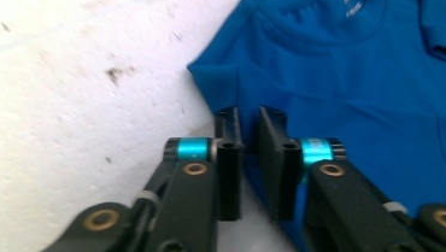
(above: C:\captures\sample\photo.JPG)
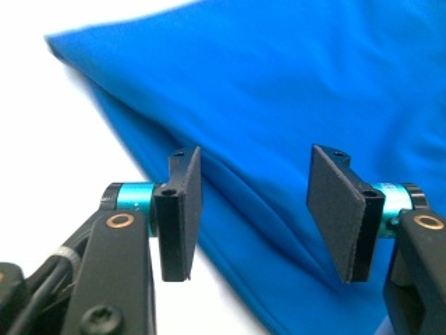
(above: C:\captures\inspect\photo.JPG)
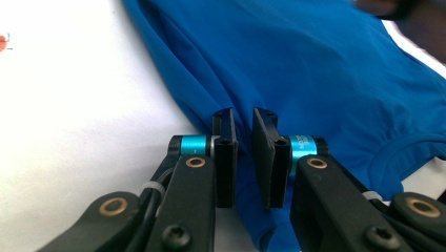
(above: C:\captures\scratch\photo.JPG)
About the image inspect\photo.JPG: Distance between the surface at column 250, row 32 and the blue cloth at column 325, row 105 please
~0.073 meters

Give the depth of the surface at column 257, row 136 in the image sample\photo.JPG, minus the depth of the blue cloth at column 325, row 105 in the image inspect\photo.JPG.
-0.085 meters

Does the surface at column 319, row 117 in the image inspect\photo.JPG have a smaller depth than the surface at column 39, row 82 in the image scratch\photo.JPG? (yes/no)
No

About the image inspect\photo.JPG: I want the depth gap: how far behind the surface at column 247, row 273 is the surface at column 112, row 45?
~0.051 meters

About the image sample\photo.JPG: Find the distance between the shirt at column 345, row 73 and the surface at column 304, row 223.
~0.108 meters

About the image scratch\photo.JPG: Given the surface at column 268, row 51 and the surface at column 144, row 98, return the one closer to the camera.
The surface at column 144, row 98

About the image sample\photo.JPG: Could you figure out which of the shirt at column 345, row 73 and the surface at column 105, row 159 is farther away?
The shirt at column 345, row 73

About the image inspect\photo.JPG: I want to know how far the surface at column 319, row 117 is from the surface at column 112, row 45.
~0.130 meters

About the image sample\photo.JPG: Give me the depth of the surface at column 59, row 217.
~0.096 meters

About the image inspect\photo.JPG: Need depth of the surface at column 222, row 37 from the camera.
~0.201 meters

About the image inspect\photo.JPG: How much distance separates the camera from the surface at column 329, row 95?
~0.196 meters

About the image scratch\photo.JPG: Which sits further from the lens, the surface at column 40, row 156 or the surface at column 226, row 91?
The surface at column 226, row 91

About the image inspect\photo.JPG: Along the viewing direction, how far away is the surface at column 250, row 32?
~0.208 meters

